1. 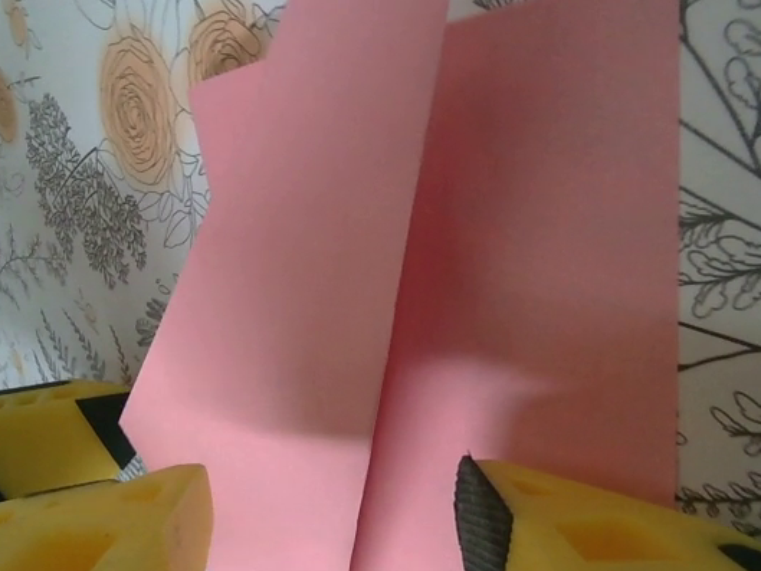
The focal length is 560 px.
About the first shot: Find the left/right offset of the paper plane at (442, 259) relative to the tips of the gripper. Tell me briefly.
Should be 18 mm right.
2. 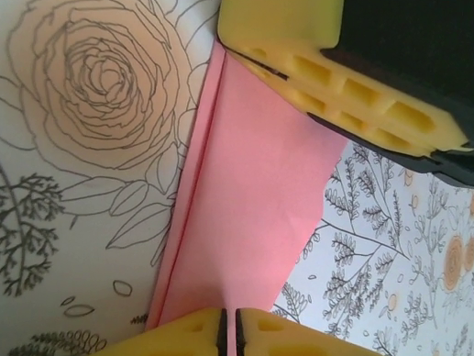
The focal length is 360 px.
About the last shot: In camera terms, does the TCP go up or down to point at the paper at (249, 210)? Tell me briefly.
In the picture, up.
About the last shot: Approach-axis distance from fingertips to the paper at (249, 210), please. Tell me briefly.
The paper at (249, 210): 24 mm.
